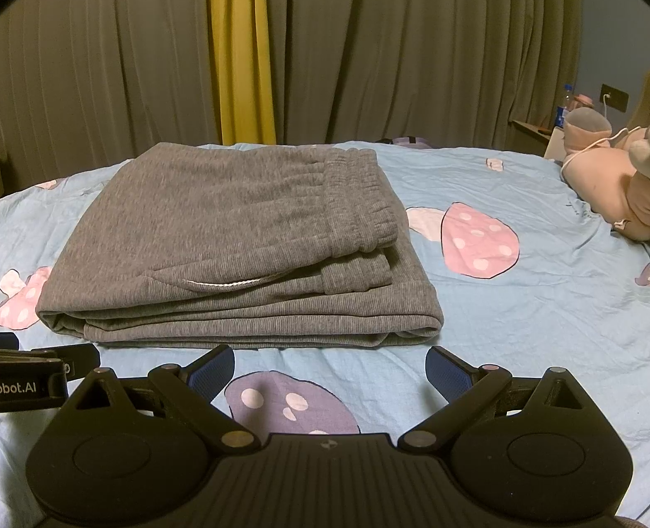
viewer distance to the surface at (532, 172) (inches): 18.1
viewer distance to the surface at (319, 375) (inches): 6.9
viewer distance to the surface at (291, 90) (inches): 41.2
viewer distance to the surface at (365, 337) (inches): 7.5
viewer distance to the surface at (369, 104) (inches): 43.5
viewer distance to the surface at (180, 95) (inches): 38.2
